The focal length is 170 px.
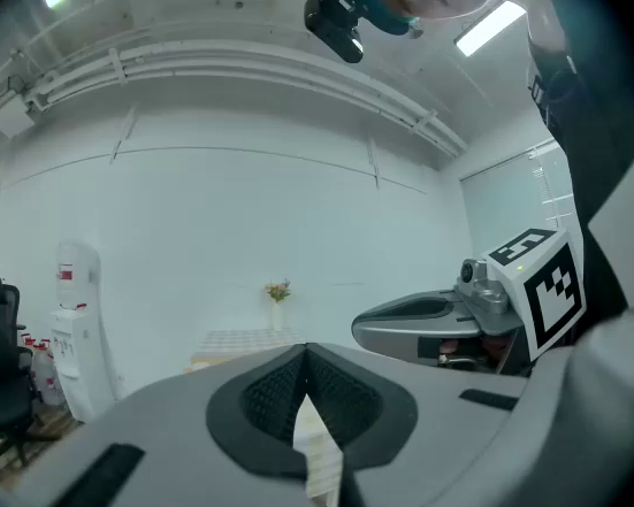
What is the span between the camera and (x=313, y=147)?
1471 millimetres

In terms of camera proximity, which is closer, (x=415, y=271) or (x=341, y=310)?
(x=341, y=310)

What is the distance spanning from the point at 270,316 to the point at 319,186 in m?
1.11

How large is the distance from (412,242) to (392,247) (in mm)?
308

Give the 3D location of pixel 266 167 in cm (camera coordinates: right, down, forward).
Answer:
(-39.6, -70.3, 129.2)

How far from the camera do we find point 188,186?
3.484 ft

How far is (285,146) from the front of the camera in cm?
137.8

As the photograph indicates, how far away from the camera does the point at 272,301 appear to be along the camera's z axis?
3.831ft

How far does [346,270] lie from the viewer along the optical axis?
1.41 meters

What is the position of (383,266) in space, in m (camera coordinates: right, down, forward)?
(0.611, 0.112, 1.551)

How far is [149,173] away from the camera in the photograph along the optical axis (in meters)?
0.95

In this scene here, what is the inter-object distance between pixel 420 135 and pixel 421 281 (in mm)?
1637

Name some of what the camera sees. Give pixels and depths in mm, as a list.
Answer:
- distant table [238,340]: 869 mm

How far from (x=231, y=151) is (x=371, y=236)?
4.564ft

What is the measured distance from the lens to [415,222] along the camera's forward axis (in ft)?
5.91

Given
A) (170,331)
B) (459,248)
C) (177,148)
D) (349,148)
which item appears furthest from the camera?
(459,248)

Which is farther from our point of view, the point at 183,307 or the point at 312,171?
the point at 312,171

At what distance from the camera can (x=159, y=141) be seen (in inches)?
39.20
